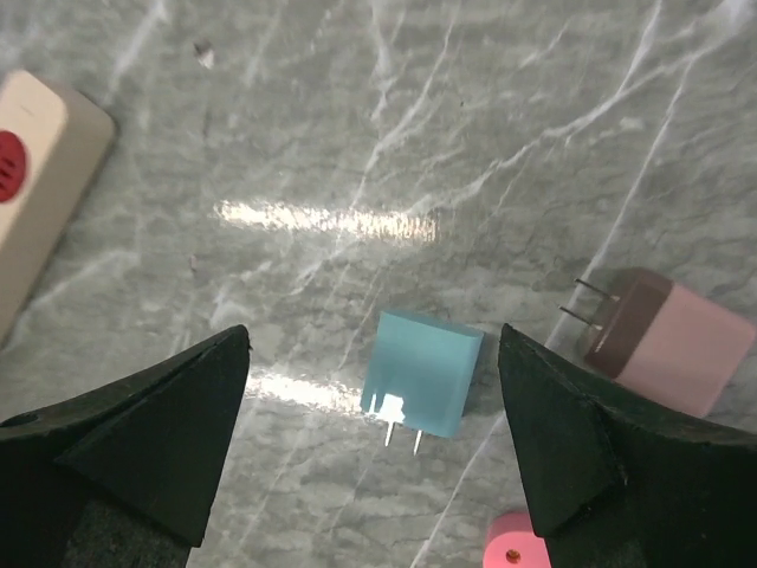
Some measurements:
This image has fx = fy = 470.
Which direction, right or left, takes the gripper closer to the teal plug?
Answer:
Right.
Is the beige power strip situated farther than 8 cm from the tips of the gripper's fingers, straight-line? Yes or no?
Answer:
Yes.
Assuming the beige power strip stays put, should the teal plug be carried down or up in the picture to reach it?
Answer:
Up.
